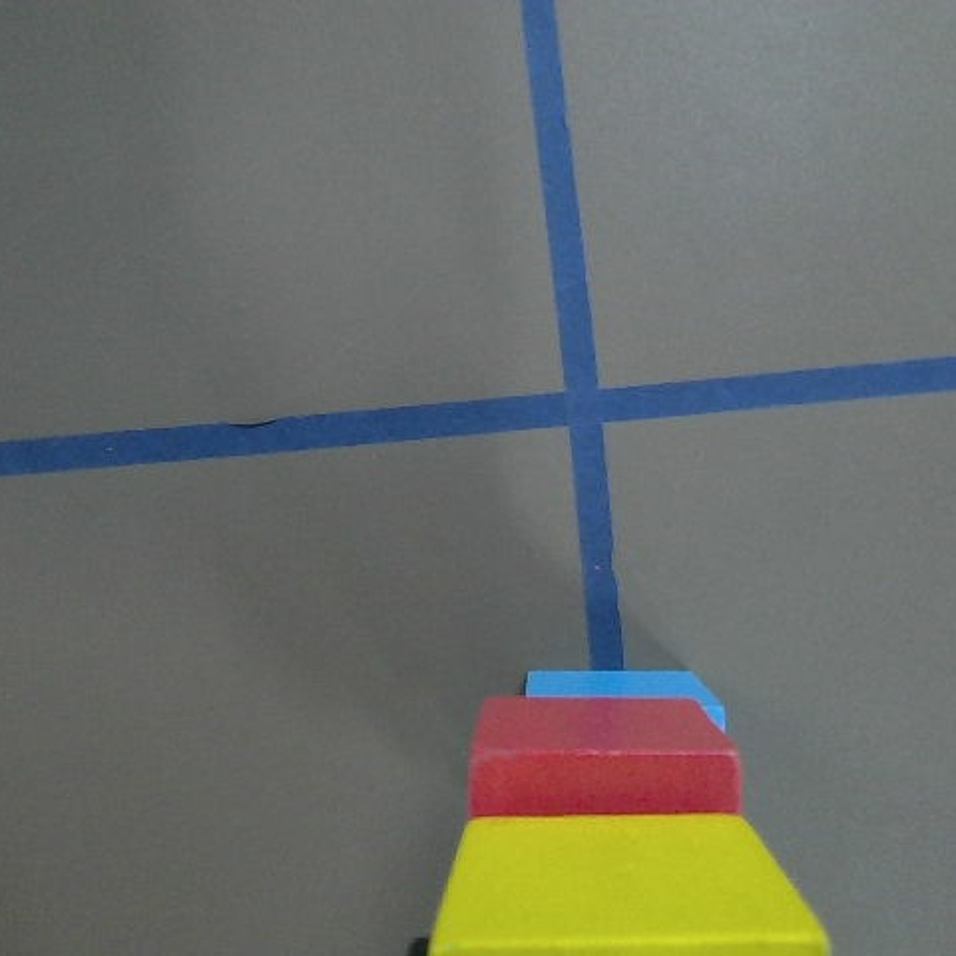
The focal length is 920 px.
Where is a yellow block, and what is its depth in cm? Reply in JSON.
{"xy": [626, 887], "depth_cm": 13.8}
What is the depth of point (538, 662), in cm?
26.7
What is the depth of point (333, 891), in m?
0.27
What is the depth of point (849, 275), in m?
0.27
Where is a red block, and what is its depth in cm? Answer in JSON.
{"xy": [606, 755], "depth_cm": 17.1}
